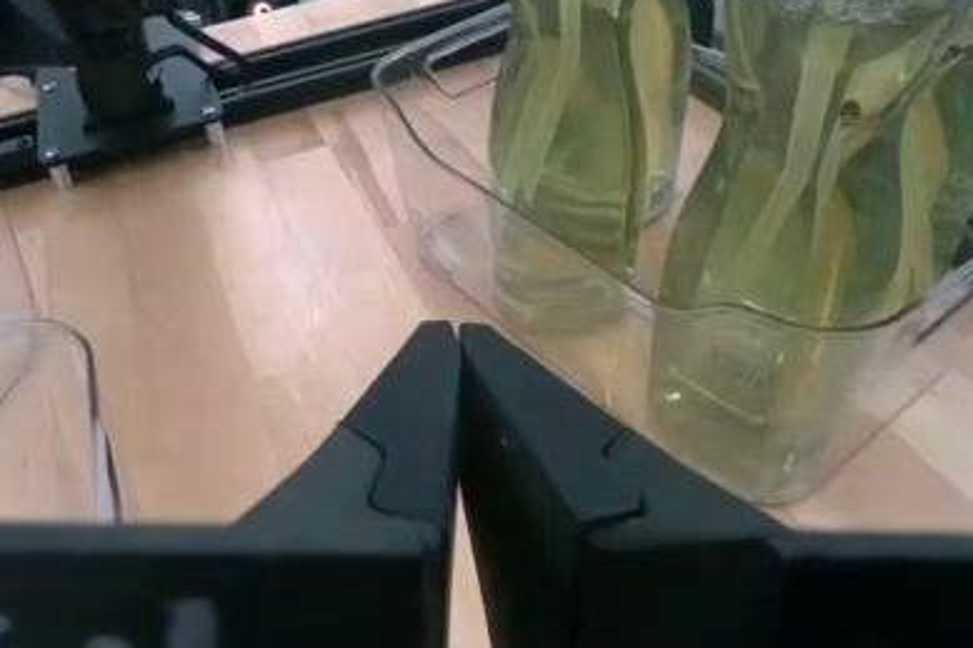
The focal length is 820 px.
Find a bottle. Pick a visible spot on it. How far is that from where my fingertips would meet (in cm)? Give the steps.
Where the fingertips would meet: pixel (455, 370), depth ≈ 10.9 cm
Bottle: pixel (794, 261), depth ≈ 26.2 cm
Ahead = object depth − fingertip depth = 26.2 − 10.9 = 15.3 cm
Right of the fingertips ≈ 12.5 cm
Down from the fingertips ≈ -0.9 cm
Distance = √(ahead² + right² + down²) = √(15.3² + 12.5² + (-0.9)²) = 19.8 cm
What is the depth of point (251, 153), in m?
0.55
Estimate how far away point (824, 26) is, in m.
0.22
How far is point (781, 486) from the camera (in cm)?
30.7
